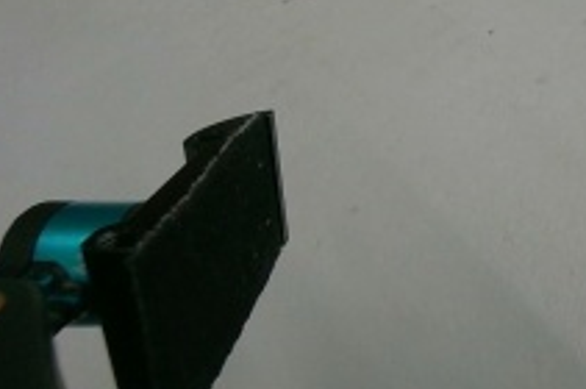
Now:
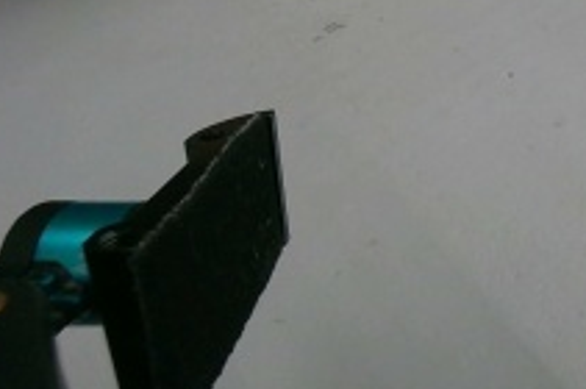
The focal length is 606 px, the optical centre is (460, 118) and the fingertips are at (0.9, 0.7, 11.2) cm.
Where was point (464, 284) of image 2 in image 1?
[451, 248]
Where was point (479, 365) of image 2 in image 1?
[470, 330]
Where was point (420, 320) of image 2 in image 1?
[408, 288]
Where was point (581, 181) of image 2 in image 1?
[567, 139]
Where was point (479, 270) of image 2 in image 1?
[465, 234]
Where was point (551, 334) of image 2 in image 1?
[542, 295]
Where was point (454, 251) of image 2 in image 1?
[438, 215]
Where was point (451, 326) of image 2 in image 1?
[439, 292]
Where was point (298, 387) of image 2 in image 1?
[288, 366]
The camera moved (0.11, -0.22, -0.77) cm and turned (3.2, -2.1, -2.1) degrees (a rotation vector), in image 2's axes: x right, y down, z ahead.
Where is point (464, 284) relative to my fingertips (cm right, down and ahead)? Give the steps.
Match in image 1: (451, 248)
Lens distortion: small
With the camera's turn undone = (451, 248) rotated by (-3.2, 2.1, 2.1) degrees = (468, 284)
Shift in x = 468 - 464 = 4 px, too small to triangulate
Estimated depth ~ 17.4 cm
Right of the camera = (x - centre x) * depth / focal length = (464 - 460) * 17.4 / 606 = 0.1 cm
Down from the camera = (y - centre y) * depth / focal length = (284 - 118) * 17.4 / 606 = 4.8 cm
Offset = (right, down, depth) - fingertips = (0.1, 4.8, 17.4) - (0.9, 0.7, 11.2) = (-0.8, 4.1, 6.2) cm
Between the fingers? no
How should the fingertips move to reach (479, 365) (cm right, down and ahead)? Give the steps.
Match in image 1: (470, 330)
Lens distortion: small
With the camera's turn undone = (470, 330) rotated by (-3.2, 2.1, 2.1) degrees = (484, 370)
Shift in x = 484 - 479 = 5 px, too small to triangulate
Estimated depth ~ 15.7 cm
Right of the camera = (x - centre x) * depth / focal length = (479 - 460) * 15.7 / 606 = 0.5 cm
Down from the camera = (y - centre y) * depth / focal length = (365 - 118) * 15.7 / 606 = 6.4 cm
Offset = (right, down, depth) - fingertips = (0.5, 6.4, 15.7) - (0.9, 0.7, 11.2) = (-0.4, 5.7, 4.5) cm
Between the fingers? no
